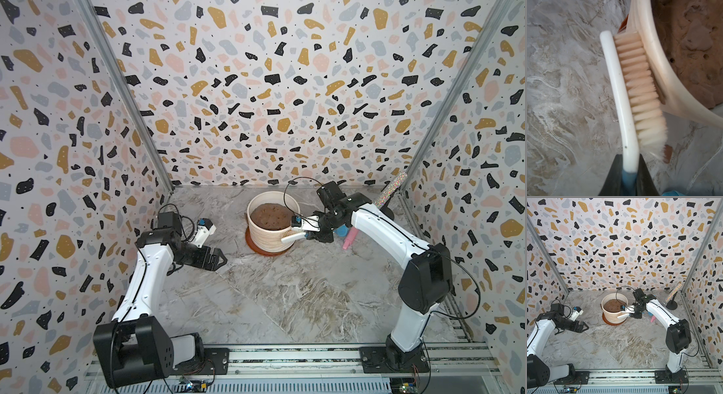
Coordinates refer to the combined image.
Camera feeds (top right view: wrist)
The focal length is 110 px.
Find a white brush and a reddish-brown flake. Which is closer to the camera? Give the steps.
White brush: pixel (619, 88), depth ≈ 7.0 cm
Reddish-brown flake: pixel (668, 153), depth ≈ 26.3 cm
Depths: 7.0 < 26.3
Closer to the camera: white brush
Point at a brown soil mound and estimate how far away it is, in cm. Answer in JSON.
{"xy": [704, 50], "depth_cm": 15.0}
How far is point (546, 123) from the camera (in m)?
0.22
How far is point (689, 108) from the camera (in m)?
0.08
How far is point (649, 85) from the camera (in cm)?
7.9
